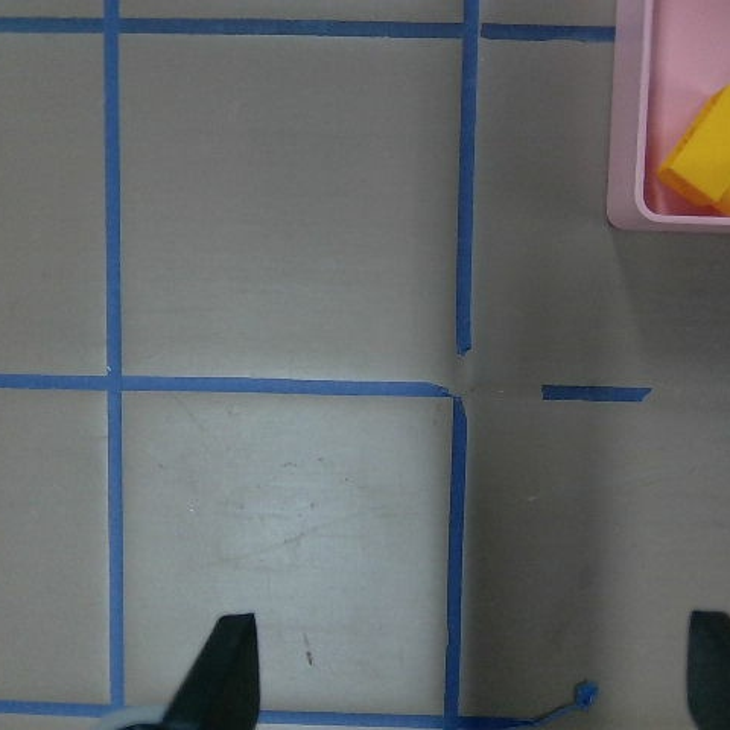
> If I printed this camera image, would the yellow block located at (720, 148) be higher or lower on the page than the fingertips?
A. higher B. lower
A
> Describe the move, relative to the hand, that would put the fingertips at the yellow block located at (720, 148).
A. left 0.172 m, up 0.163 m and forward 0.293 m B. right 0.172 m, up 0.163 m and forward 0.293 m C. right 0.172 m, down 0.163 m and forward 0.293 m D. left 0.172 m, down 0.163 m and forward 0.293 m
B
